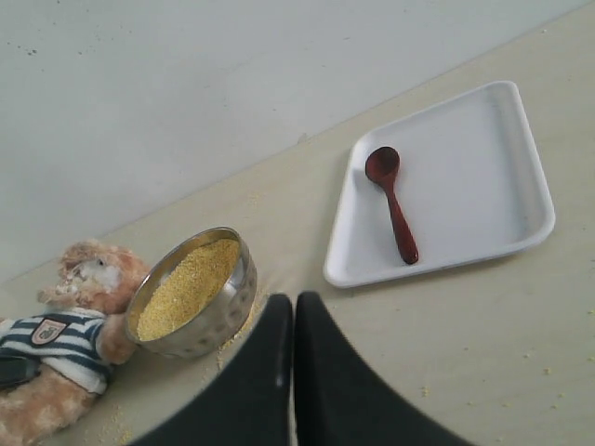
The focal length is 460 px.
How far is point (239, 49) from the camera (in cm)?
63.5
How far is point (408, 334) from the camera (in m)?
0.337
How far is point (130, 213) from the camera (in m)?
0.858
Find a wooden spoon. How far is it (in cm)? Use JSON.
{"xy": [383, 163], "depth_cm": 50.9}
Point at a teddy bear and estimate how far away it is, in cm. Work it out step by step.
Position in the image: (75, 341)
Edge pixels: (33, 316), (107, 387)
Size in the image = sqrt((107 - 33)**2 + (387 - 316)**2) = 103 px
True size ~ 10.4 cm
Depth = focal length * true size / size in the image = 460 * 10.4 / 103 = 46.4 cm
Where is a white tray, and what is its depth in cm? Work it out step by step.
Position in the image: (474, 197)
Edge pixels: (335, 217), (538, 157)
Size in the image = sqrt((538 - 335)**2 + (217 - 157)**2) = 212 px
True size ~ 19.5 cm
Depth = focal length * true size / size in the image = 460 * 19.5 / 212 = 42.3 cm
